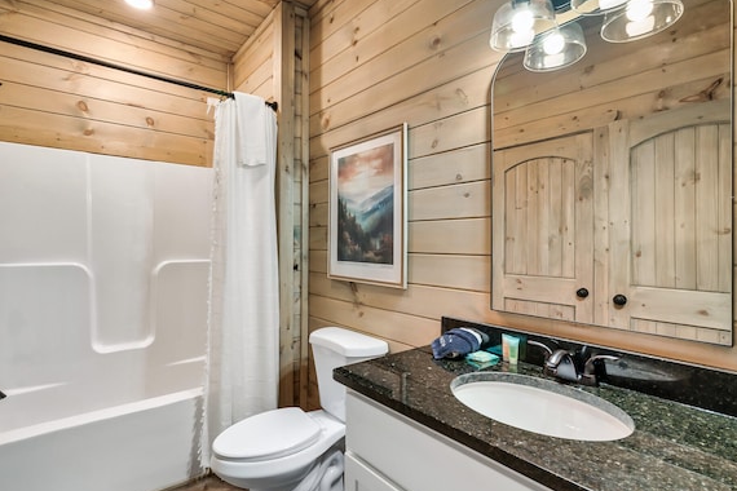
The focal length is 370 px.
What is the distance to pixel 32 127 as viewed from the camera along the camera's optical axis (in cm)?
216

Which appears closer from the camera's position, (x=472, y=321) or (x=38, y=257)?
(x=472, y=321)

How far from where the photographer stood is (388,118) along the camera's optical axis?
1.69 metres

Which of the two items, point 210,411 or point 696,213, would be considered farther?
point 210,411

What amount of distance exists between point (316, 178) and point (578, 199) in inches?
56.5

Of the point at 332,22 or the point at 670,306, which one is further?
the point at 332,22

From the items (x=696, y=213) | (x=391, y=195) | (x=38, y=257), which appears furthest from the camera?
(x=38, y=257)

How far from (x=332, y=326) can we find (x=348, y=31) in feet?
5.13

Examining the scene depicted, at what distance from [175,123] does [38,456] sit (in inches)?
84.5

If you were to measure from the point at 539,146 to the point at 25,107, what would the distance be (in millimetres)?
2824

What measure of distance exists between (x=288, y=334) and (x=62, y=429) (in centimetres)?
107

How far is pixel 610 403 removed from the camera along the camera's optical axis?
88 cm

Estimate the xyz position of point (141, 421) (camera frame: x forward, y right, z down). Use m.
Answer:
(1.73, -1.09, 0.85)

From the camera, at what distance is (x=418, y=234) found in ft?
5.09

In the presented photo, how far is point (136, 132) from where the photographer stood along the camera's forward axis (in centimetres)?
250

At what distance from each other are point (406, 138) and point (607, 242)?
859mm

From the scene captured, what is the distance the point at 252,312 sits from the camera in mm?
1922

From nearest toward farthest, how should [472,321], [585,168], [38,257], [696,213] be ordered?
[696,213]
[585,168]
[472,321]
[38,257]

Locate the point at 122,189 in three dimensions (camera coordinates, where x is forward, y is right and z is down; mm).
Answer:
(2219, -1521, -345)

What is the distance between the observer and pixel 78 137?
2.30 meters

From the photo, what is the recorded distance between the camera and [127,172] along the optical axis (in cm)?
224

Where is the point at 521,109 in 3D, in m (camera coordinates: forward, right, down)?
(1.21, 0.49, -0.43)

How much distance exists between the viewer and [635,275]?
3.21 ft
